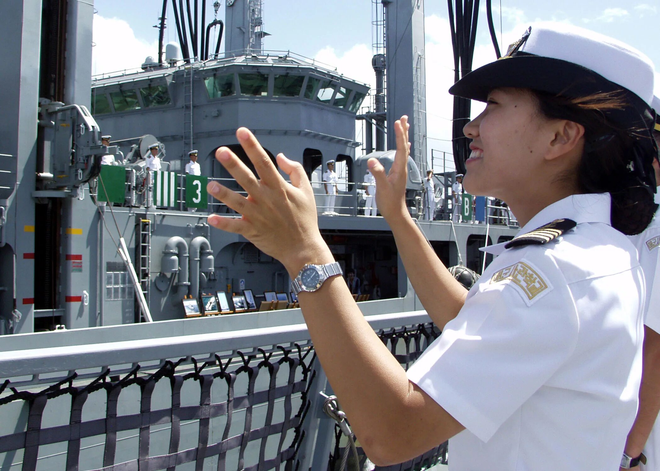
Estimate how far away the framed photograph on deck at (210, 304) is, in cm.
934.4
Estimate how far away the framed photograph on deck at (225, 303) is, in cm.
947.7
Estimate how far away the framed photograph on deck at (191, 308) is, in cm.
869.5
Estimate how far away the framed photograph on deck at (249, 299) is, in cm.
1021.1
